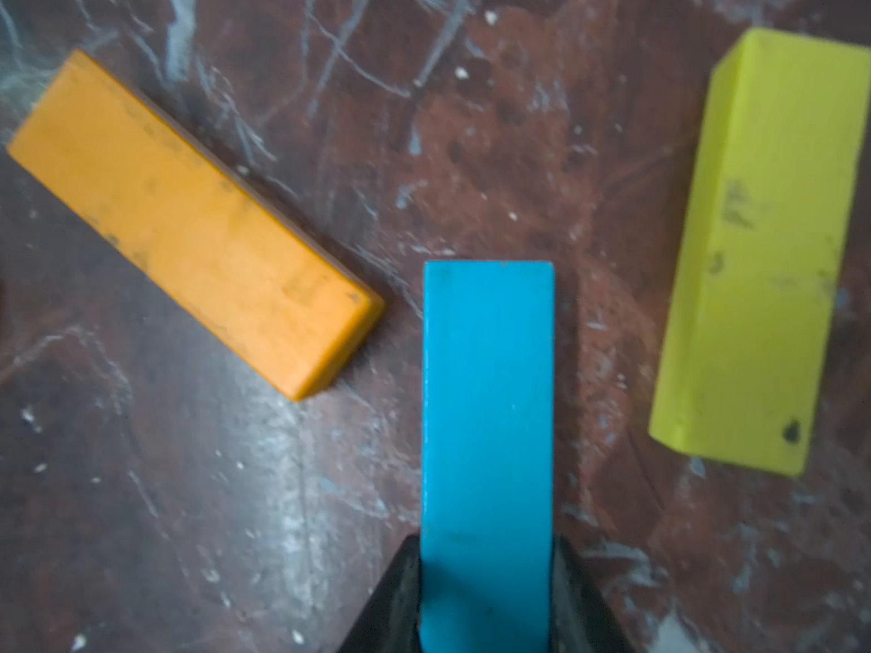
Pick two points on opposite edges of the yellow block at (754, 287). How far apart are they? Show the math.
True size ≈ 9.1 cm
Opposite edges: (724, 462), (799, 35)
Size in the image = √((799 − 724)² + (462 − 35)²) = 434 px
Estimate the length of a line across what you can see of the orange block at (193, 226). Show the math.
True size ≈ 2.9 cm
Opposite edges: (150, 278), (234, 179)
Size in the image = √((234 − 150)² + (278 − 179)²) = 130 px
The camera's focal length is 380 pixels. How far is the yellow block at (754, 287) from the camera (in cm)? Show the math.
Distance from the camera = focal length × true size ÷ size in the image = 380 × 9.1 ÷ 434 = 8.0 cm
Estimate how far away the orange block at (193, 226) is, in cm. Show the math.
Distance from the camera = focal length × true size ÷ size in the image = 380 × 2.9 ÷ 130 = 8.5 cm
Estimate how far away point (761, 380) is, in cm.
8.4
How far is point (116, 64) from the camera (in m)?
0.100
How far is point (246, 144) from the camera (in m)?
0.100
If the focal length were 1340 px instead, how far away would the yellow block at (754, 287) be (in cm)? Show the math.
Distance from the camera = focal length × true size ÷ size in the image = 1340 × 9.1 ÷ 434 = 28.1 cm
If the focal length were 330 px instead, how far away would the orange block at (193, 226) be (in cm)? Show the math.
Distance from the camera = focal length × true size ÷ size in the image = 330 × 2.9 ÷ 130 = 7.4 cm
